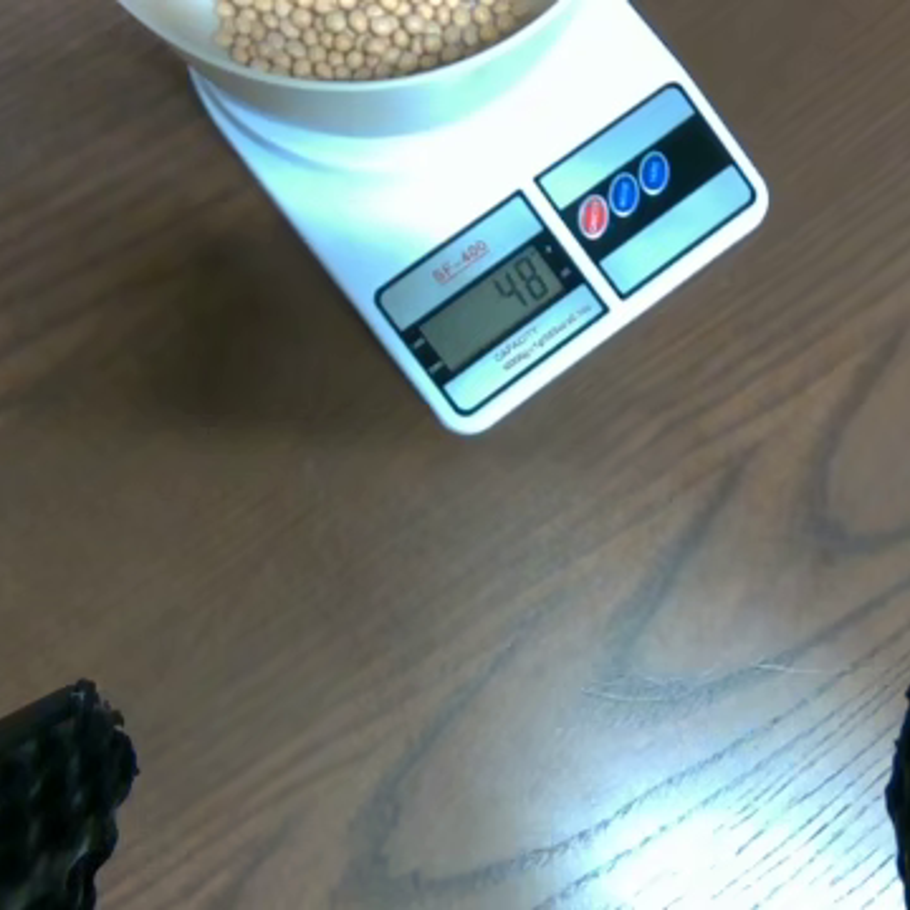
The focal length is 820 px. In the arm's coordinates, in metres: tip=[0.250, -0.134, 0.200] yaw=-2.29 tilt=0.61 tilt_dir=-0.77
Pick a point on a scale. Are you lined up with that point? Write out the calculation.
Scale: pixel (506, 228)
Spot straight below the gripper: (490, 634)
Error right in the picture ≈ 0.003 m
Error up in the picture ≈ 0.145 m
Picture right, in the arm's axes = (cos(yaw), sin(yaw)) = (cos(-2.29), sin(-2.29)) = (-0.659, -0.752)
Picture up, in the arm's axes = (-sin(yaw), cos(yaw)) = (0.752, -0.659)
Move = error right × picture right + error up × picture up = 0.003 × (-0.659, -0.752) + 0.145 × (0.752, -0.659) = (0.107, -0.098) m
New position = tip + move = (0.250, -0.134) + (0.107, -0.098) = (0.357, -0.232) m
Distance to move = √(0.107² + (-0.098)²) = 0.145 m
Lined up (within 0.02 m)? 0.145 ≥ 0.02, so no
